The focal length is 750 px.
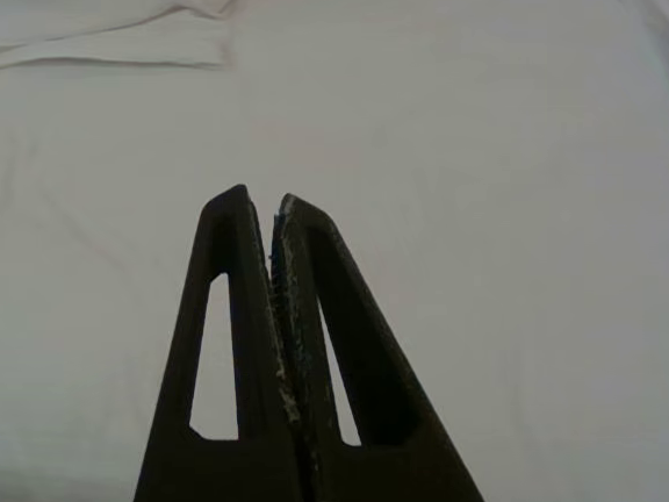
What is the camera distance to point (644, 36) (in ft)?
2.300

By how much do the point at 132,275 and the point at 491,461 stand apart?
0.733 feet

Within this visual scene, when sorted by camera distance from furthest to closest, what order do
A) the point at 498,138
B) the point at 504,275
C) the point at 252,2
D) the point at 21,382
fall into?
the point at 252,2 > the point at 498,138 > the point at 504,275 > the point at 21,382

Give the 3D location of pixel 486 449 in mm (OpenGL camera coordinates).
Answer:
(73, -98, -388)

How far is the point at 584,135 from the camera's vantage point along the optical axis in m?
0.586

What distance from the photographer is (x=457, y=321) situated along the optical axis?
44.3 centimetres

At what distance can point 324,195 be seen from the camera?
0.512 metres

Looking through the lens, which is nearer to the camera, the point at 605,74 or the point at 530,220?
the point at 530,220

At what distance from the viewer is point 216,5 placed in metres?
0.668

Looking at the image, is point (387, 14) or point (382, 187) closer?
point (382, 187)

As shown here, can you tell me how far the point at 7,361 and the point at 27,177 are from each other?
0.526 ft

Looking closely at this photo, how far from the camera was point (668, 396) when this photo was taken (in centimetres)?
42.2

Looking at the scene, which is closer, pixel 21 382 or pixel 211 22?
pixel 21 382

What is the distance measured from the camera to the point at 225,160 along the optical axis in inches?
20.94

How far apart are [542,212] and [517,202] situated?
0.68 inches

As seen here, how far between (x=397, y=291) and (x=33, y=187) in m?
0.254

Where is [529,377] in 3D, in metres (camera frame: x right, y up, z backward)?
(0.100, -0.067, -0.420)

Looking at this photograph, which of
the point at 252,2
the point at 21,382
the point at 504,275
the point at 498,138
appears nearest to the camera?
the point at 21,382

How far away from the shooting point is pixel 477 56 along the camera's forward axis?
0.667 m

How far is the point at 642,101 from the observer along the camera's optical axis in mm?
622

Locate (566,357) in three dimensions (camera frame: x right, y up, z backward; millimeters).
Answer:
(123, -58, -432)

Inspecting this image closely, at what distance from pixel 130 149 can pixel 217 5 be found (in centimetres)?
20.7

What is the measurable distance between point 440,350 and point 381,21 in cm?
38.6
